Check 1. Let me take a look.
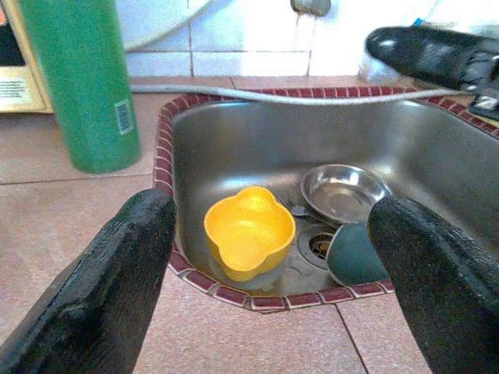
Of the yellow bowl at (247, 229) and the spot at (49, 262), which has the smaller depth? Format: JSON {"answer": "spot at (49, 262)"}
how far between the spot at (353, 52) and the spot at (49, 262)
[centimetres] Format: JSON {"answer_cm": 50.7}
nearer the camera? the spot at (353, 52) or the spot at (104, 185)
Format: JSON {"answer": "spot at (104, 185)"}
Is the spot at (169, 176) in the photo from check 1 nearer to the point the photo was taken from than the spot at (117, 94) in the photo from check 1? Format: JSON {"answer": false}
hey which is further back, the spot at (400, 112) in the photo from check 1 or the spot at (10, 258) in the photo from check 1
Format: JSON {"answer": "spot at (400, 112) in the photo from check 1"}
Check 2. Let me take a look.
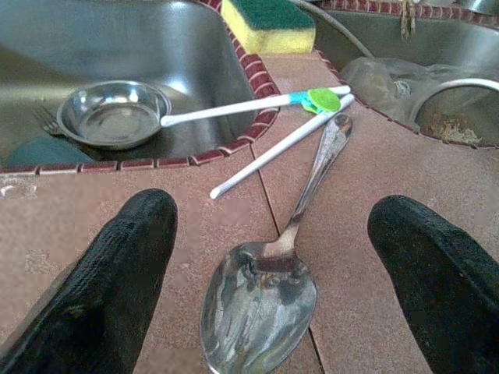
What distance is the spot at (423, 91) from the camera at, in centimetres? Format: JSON {"answer_cm": 48.3}
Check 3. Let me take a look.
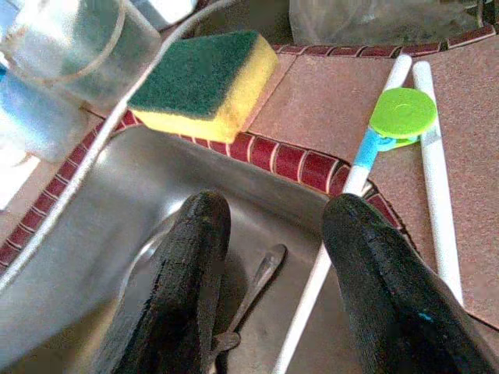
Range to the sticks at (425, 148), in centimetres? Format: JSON {"answer_cm": 12.4}
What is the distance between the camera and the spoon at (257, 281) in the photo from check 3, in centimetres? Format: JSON {"answer_cm": 31.0}
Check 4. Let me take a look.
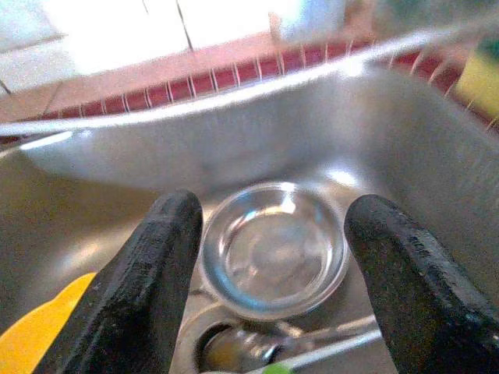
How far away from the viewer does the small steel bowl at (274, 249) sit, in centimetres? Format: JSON {"answer_cm": 31.3}
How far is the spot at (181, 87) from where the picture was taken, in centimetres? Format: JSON {"answer_cm": 26.5}
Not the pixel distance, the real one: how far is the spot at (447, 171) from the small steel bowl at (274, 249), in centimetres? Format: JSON {"answer_cm": 16.6}
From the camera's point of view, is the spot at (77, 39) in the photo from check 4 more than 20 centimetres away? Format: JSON {"answer": true}
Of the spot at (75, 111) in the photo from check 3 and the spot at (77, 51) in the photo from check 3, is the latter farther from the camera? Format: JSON {"answer": false}
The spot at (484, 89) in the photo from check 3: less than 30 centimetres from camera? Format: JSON {"answer": true}
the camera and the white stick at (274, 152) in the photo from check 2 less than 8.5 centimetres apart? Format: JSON {"answer": false}
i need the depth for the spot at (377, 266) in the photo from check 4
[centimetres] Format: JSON {"answer_cm": 8.4}
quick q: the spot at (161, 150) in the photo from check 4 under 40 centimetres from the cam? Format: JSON {"answer": true}
